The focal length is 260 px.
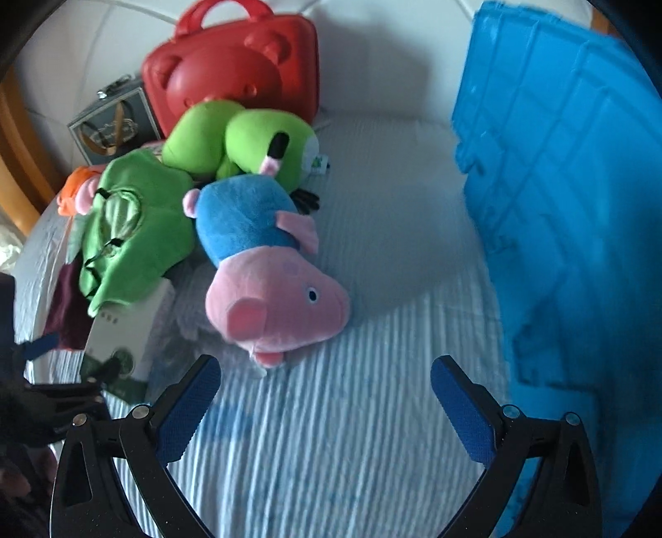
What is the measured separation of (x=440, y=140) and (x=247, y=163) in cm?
40.5

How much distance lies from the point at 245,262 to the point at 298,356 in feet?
0.338

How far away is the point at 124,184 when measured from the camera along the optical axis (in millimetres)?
235

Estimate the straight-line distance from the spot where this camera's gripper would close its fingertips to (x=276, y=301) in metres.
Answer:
0.090

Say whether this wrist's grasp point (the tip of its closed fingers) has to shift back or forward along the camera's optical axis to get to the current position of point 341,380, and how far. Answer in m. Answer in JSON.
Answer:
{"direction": "forward", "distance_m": 0.100}

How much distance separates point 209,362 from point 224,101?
0.356 meters

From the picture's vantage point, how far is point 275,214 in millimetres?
241

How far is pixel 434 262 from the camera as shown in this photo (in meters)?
0.292

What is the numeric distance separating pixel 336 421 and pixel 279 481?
0.270 feet

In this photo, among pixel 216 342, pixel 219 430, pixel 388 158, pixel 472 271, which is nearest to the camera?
pixel 219 430

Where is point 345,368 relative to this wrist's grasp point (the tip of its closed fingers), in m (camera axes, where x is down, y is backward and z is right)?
(0.046, -0.105, 0.018)

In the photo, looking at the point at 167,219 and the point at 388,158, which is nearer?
the point at 167,219

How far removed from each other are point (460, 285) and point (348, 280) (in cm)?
13.8

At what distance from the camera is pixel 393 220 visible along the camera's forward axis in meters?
0.320

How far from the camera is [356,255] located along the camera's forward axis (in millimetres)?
294

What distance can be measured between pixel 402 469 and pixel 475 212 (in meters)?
0.331

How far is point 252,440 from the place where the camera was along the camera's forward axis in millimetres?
198

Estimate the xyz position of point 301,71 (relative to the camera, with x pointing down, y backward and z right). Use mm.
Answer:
(-327, -294, -39)

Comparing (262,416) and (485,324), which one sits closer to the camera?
(262,416)

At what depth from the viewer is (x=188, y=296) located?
0.867ft

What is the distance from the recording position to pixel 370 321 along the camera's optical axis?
0.257 m

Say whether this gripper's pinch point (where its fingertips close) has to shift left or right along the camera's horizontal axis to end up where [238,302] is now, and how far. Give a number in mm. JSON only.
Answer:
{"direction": "left", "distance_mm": 69}

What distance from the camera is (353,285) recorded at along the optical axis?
0.275 metres

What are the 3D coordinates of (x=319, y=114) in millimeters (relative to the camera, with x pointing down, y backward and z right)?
(-361, -465, -14)

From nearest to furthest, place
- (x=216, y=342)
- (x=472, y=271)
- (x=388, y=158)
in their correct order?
(x=216, y=342), (x=472, y=271), (x=388, y=158)

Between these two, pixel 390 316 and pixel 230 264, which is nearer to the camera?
pixel 230 264

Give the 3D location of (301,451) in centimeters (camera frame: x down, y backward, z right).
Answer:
(15.5, -19.6, -2.3)
